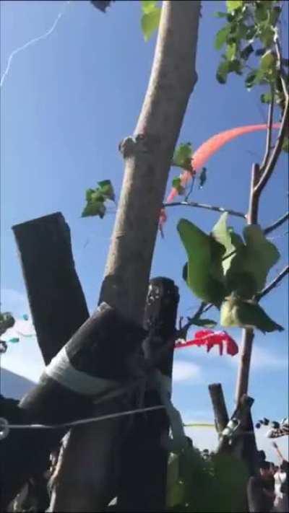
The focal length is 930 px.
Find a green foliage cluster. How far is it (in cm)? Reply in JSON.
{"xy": [230, 270], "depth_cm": 143.3}
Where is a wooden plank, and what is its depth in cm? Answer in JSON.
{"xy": [51, 281], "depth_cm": 148.7}
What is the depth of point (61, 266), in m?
1.50
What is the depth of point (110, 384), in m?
1.37
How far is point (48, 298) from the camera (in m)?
1.48
